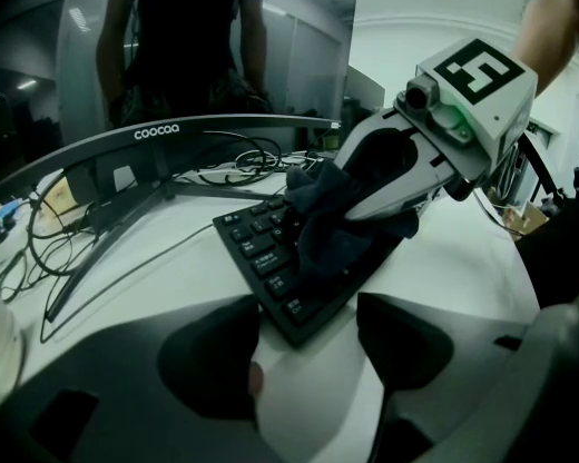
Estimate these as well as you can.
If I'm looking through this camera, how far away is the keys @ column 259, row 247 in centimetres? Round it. 13
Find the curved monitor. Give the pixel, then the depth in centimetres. column 164, row 137, 13cm
